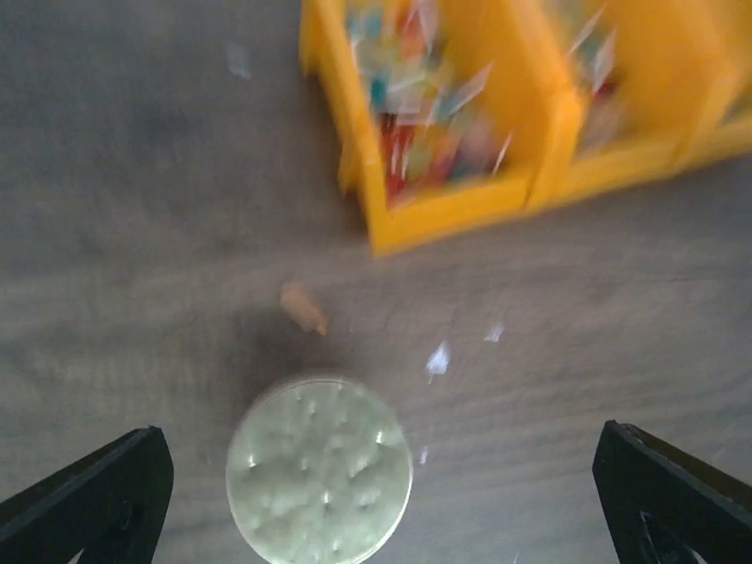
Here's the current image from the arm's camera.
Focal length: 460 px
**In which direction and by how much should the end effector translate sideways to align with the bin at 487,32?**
right: 6.6 cm

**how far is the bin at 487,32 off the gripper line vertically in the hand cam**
up: 9.6 cm

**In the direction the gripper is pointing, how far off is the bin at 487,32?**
25.7 cm

